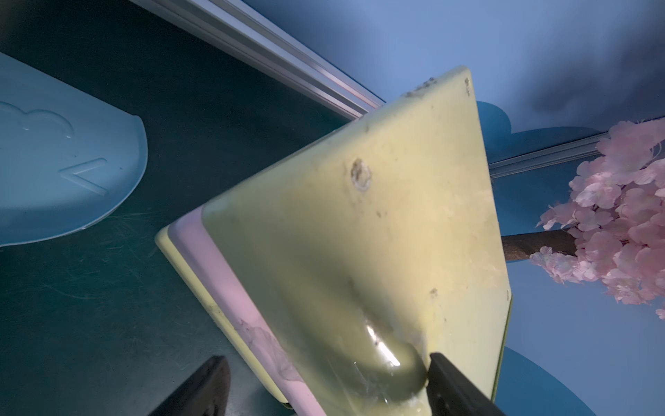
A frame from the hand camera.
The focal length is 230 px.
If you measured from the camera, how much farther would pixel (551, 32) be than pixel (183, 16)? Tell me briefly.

9.1 centimeters, approximately.

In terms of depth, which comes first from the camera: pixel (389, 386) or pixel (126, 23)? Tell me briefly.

That would be pixel (389, 386).

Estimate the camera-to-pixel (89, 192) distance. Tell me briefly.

Roughly 19.0 centimeters.

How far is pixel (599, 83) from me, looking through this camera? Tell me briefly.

Approximately 36.2 centimeters.

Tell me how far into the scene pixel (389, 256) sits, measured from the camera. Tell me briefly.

Estimated at 9.3 centimeters.

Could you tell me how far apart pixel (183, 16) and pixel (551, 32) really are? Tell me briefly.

~41.8 centimeters

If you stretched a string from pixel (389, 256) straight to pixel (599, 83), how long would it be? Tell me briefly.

About 52.3 centimeters, straight-line.

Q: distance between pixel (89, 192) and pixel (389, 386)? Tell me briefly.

Somewhere around 25.4 centimeters.

